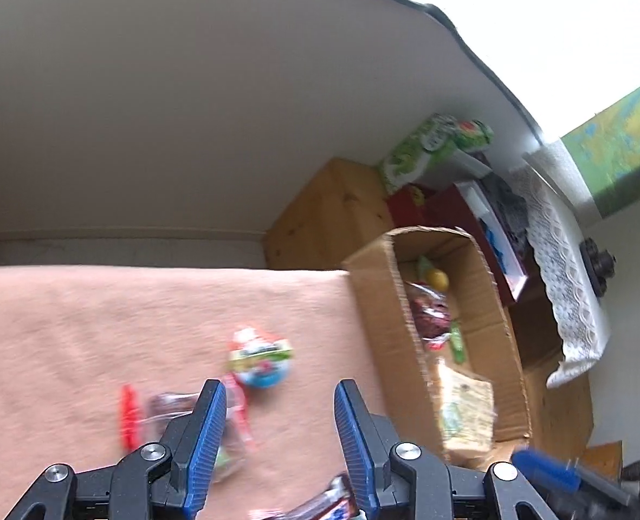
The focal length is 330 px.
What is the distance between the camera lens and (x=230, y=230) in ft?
3.370

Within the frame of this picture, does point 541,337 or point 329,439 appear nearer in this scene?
point 329,439

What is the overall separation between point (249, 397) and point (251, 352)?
1.31 inches

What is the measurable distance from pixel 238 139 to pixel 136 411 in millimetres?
631

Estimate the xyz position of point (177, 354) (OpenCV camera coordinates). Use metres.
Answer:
(-0.093, 0.061, 0.197)

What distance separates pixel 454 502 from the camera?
0.060 m

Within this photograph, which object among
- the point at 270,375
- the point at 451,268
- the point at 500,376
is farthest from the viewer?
the point at 451,268

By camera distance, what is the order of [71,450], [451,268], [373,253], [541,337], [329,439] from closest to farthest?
[71,450] → [329,439] → [373,253] → [451,268] → [541,337]

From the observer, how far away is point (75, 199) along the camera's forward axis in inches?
25.51

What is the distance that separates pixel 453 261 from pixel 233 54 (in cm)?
46.7

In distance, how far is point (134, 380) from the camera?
17.4 centimetres

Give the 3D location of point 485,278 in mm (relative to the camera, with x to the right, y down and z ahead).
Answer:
(194, 16, 356)

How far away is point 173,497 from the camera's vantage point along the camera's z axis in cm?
5.7

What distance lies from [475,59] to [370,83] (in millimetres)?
245

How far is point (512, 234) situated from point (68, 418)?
108.1 centimetres

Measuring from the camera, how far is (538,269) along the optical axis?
39.16 inches

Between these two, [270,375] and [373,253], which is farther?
[373,253]

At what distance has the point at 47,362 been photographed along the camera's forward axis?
14.5cm

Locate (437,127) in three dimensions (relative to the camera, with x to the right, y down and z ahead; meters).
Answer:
(0.289, -0.326, 0.732)

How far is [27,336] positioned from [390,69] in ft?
2.286

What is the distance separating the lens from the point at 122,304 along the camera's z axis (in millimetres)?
190

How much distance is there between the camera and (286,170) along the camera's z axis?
831 mm

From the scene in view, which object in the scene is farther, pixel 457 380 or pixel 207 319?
pixel 457 380
